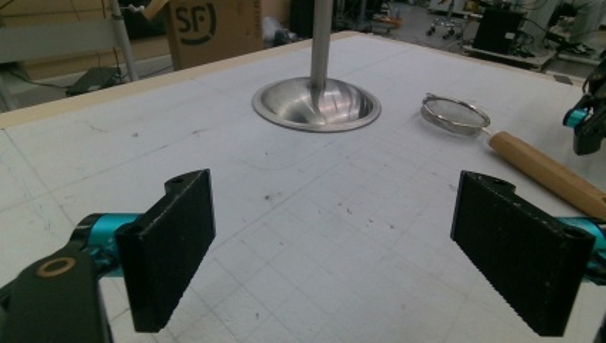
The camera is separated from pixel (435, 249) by 7.8 in.
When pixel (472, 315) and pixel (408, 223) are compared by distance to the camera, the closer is pixel (472, 315).
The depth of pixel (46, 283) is 2.1 in.
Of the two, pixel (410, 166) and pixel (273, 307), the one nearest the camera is pixel (273, 307).
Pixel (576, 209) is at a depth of 9.5 in.
